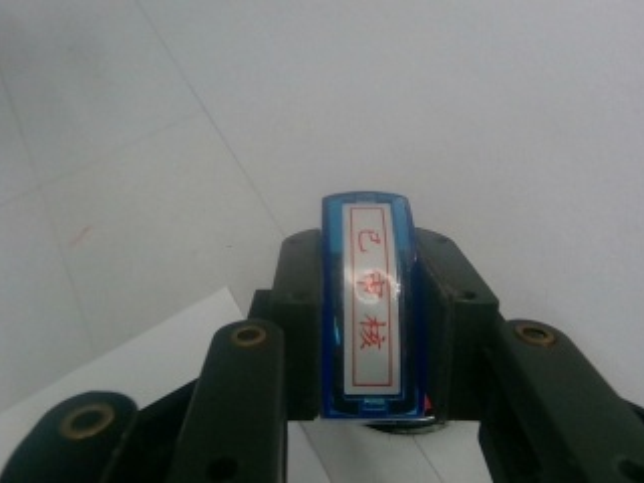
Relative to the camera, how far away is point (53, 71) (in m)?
0.259

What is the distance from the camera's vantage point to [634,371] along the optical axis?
0.160 metres

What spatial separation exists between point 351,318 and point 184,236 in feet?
0.462

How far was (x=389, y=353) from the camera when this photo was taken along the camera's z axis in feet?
0.255

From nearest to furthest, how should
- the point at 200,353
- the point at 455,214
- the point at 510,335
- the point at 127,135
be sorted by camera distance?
1. the point at 510,335
2. the point at 200,353
3. the point at 455,214
4. the point at 127,135

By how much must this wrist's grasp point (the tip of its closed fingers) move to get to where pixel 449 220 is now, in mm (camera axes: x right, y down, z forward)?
(48, -16, 83)

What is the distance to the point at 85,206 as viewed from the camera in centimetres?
21.3

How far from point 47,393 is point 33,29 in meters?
0.235

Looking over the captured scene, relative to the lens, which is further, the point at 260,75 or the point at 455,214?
the point at 260,75

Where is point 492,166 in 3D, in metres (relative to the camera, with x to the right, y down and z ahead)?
(0.081, -0.036, 0.207)

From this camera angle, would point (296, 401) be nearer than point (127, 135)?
Yes

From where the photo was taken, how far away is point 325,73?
0.243 meters

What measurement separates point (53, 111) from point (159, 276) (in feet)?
0.422

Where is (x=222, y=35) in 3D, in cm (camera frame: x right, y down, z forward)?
(-6.0, -12.4, 26.3)

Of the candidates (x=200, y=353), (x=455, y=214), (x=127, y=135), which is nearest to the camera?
(x=200, y=353)

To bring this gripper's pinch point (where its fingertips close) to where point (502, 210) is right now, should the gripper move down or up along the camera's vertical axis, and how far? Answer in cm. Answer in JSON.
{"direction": "up", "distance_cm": 2.0}

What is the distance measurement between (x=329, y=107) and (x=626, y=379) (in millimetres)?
178

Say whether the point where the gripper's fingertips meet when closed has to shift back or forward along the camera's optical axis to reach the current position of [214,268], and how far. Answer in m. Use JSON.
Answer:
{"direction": "forward", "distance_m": 0.080}

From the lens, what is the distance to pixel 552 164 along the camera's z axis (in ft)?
0.674

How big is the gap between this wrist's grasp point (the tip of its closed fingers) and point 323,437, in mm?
80

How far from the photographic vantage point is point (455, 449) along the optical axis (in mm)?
153

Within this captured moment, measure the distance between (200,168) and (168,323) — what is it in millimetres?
79

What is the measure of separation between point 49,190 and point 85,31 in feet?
0.395

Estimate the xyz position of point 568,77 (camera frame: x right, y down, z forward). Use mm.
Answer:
(131, -87, 230)

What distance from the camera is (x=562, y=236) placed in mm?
188

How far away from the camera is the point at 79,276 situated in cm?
19.6
